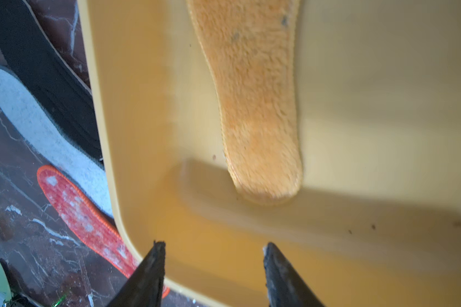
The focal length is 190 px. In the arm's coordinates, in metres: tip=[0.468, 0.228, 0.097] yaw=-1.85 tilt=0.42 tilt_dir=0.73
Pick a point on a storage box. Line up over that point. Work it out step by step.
Storage box: at (132, 121)
Going straight down, the gripper lands at: (242, 188)
Gap right in the picture ≈ -0.070 m
Gap up in the picture ≈ 0.055 m
Picture right, in the arm's axes = (cos(yaw), sin(yaw)) = (cos(-1.85), sin(-1.85)) = (-0.276, -0.961)
Picture up, in the arm's axes = (-sin(yaw), cos(yaw)) = (0.961, -0.276)
Move = gap right × picture right + gap up × picture up = -0.070 × (-0.276, -0.961) + 0.055 × (0.961, -0.276) = (0.072, 0.052) m
Target = tip + move = (0.468, 0.228) + (0.072, 0.052) = (0.540, 0.280) m
Length of the move = √(0.072² + 0.052²) = 0.089 m
Lined up to begin with (within 0.02 m)? 0.089 ≥ 0.02, so no
